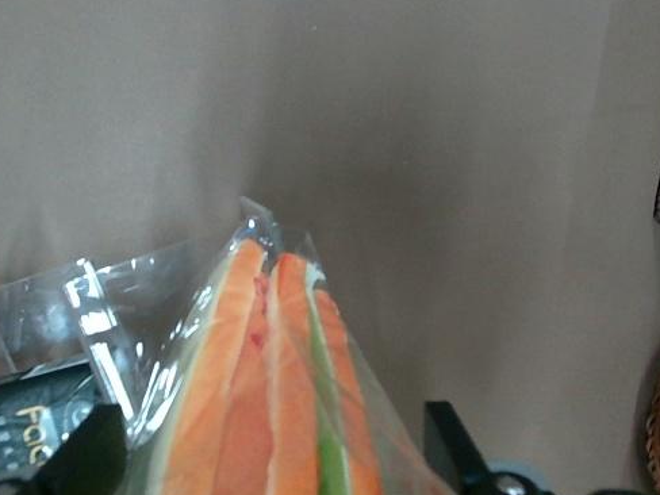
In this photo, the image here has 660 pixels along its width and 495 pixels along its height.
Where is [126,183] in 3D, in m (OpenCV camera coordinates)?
(-0.126, -0.040, 0.317)

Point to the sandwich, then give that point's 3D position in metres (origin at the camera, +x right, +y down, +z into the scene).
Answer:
(280, 446), at (-0.013, 0.052, 0.138)

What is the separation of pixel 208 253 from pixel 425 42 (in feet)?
0.653

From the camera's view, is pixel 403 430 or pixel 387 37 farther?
pixel 403 430

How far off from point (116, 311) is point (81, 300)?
22 mm

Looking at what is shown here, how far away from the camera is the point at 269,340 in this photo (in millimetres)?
166

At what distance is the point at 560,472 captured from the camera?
414mm

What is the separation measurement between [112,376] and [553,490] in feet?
1.169

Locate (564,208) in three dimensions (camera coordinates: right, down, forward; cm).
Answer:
(16.9, -2.8, 38.1)

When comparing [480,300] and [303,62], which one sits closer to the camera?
[303,62]

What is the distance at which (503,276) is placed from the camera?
1.244 ft

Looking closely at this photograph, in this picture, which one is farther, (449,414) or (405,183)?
(405,183)

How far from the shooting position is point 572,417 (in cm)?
40.9

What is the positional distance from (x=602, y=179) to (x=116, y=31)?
346 millimetres

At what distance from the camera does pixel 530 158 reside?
0.370 meters

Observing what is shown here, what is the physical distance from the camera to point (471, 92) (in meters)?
0.354

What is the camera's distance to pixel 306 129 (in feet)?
1.099

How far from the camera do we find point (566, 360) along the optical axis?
0.400m
